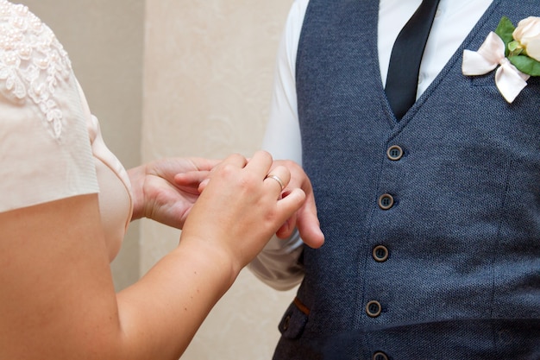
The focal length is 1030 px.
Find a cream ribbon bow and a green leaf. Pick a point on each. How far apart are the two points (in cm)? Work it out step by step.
Cream ribbon bow: at (490, 62), depth ≈ 95.5 cm
Green leaf: at (505, 32), depth ≈ 96.2 cm
Difference in the image plane ≈ 3.3 cm
Depth difference = 96.2 - 95.5 = 0.7 cm
Straight-line distance = √(difference in the image plane² + depth difference²) = √(3.3² + 0.7²) = 3.4 cm
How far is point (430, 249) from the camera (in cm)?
95.8
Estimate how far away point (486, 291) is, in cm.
93.8
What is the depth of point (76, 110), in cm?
74.1
